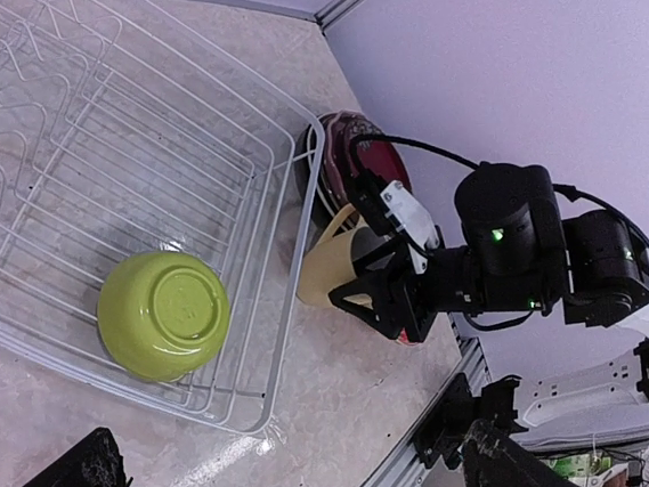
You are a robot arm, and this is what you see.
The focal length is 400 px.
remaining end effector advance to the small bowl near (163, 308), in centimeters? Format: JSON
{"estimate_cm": 17.3}
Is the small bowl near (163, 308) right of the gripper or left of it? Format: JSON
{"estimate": "left"}
